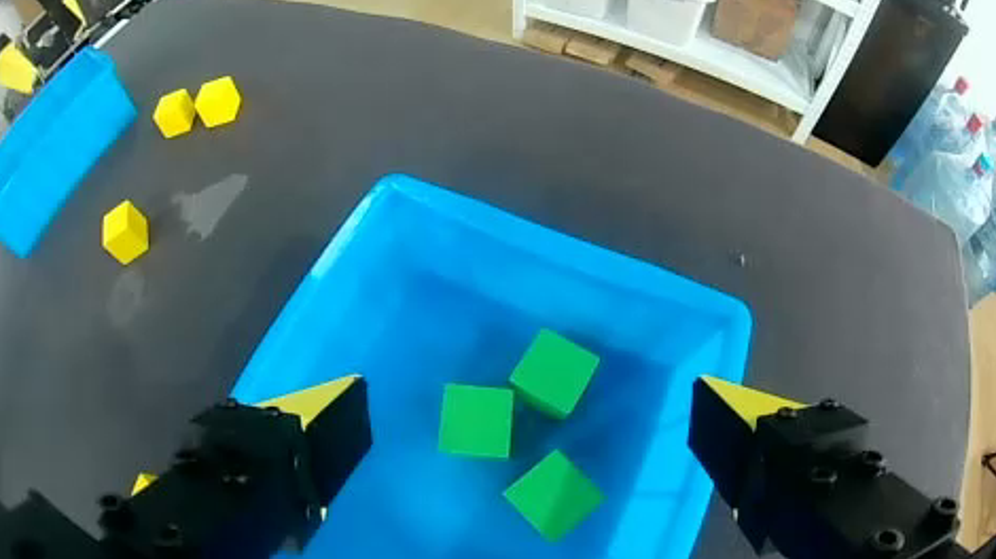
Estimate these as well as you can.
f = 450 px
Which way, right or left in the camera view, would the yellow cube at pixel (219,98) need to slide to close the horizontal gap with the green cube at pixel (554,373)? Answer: Right.
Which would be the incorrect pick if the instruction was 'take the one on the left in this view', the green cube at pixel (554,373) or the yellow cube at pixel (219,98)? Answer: The green cube.
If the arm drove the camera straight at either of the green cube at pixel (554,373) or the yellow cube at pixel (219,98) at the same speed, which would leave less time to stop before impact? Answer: The green cube.
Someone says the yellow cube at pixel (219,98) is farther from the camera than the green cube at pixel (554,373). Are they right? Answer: Yes.
